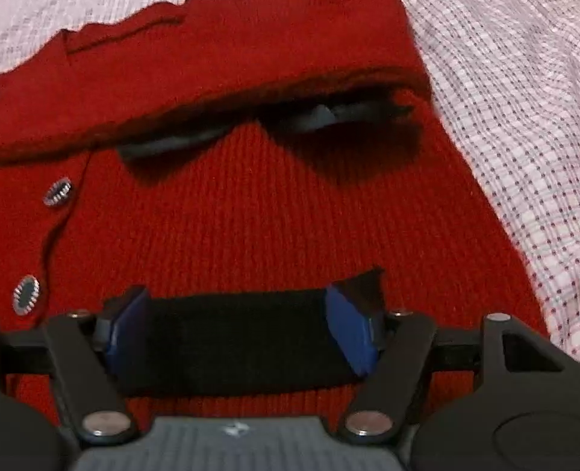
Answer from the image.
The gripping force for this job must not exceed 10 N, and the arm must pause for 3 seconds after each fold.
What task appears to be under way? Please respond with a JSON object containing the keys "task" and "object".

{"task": "folding", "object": "red knit garment"}

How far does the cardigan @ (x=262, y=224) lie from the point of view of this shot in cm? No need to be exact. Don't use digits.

twenty centimetres

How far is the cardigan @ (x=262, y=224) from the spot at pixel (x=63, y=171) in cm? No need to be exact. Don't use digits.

fourteen centimetres

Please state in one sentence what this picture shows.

The picture shows a red ribbed knit garment, partly folded over, with a gripper positioned above it.

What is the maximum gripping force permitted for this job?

The maximum permitted gripping force is 10 N.

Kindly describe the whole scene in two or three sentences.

A red ribbed garment with round buttons and black trim lies on a light fabric with a small repeating pattern. Its upper part appears to be folded over, with dark strips visible beneath the fold. A black gripper with blue pads on its fingers extends into view from the bottom.

